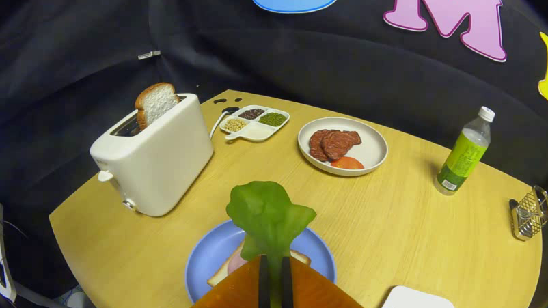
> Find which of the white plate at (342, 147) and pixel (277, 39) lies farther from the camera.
pixel (277, 39)
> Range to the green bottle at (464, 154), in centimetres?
about 30.8 cm
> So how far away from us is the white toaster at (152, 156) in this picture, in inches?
about 12.3 in
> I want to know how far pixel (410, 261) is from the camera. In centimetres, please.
about 27.1 cm
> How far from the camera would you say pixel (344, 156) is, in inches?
about 18.9 in
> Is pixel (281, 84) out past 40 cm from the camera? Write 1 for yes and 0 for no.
1
